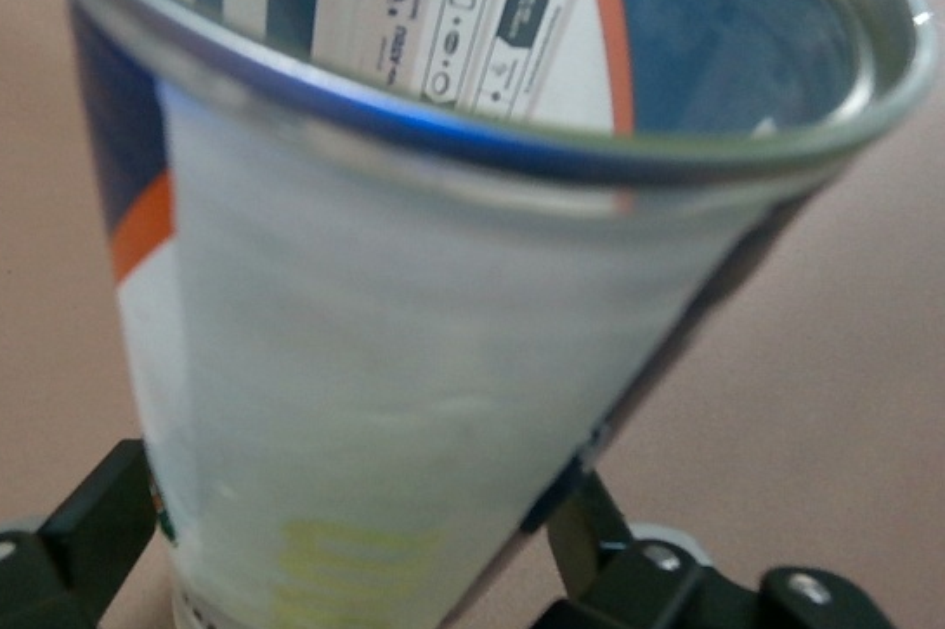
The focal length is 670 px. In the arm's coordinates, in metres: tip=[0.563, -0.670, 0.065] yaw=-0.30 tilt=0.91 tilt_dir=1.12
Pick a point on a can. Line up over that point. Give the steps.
Can: at (425, 243)
Going straight down, the gripper lands at: (327, 578)
Offset right in the image ≈ -0.006 m, ignoring height (the point only appears right of the landing spot because of the viewpoint)
Offset up in the image ≈ -0.026 m, ignoring height (the point only appears above the landing spot because of the viewpoint)
Image right, in the arm's axes = (cos(yaw), sin(yaw)) = (cos(-0.30), sin(-0.30)) = (0.955, -0.296)
Image up, in the arm's axes = (-sin(yaw), cos(yaw)) = (0.296, 0.955)
Move = offset right * image right + offset up * image up = -0.006 * (0.955, -0.296) + (-0.026) * (0.296, 0.955) = (-0.013, -0.023) m
New position = tip + move = (0.563, -0.670) + (-0.013, -0.023) = (0.550, -0.693) m
Length of the move = sqrt((-0.013)^2 + (-0.023)^2) = 0.026 m
Already lined up (within 0.02 m)? 0.026 >= 0.02, so no
